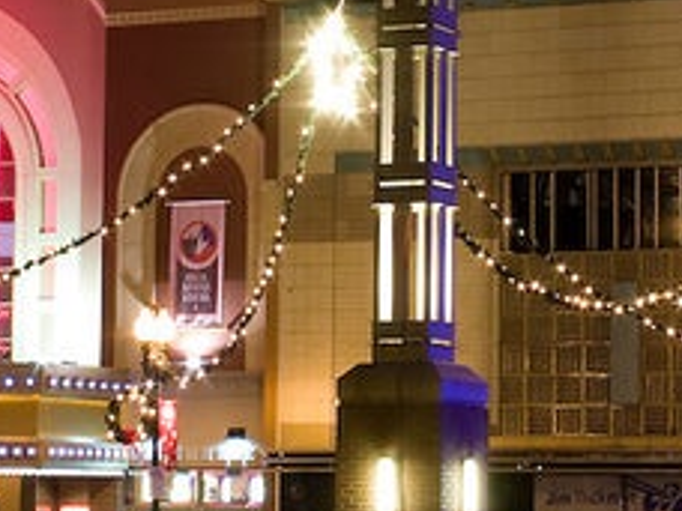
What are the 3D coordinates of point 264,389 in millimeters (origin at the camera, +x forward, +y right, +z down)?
(58303, -1591, 2804)

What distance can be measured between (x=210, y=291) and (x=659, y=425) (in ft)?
32.4

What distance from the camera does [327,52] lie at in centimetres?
5346

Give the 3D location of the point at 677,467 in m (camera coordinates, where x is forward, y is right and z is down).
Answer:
(55.33, 6.64, 4.19)

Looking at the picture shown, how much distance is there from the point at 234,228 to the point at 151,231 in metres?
1.96

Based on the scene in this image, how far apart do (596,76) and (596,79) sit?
0.06 metres

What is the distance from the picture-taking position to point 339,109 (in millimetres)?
55935

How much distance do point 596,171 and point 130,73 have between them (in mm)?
10544

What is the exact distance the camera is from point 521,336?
186ft

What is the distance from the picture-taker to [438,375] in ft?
103

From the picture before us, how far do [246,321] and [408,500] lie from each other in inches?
960

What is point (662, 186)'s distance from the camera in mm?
55769

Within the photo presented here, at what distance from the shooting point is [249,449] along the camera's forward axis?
189 feet

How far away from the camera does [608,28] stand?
184ft

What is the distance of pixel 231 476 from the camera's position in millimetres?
59047

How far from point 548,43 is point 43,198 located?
11.8 metres

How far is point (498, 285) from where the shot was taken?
5696 cm

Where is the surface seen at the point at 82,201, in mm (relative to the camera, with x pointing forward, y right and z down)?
(60038, -5572, -1159)
